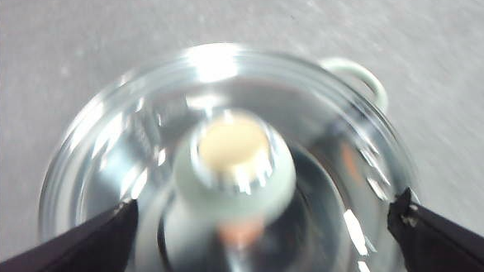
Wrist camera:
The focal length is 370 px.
Prompt: Forward distance along the gripper's axis, fingertips to the lid near <262, 170>?
(a) 2 inches (b) 3 inches
Response: b

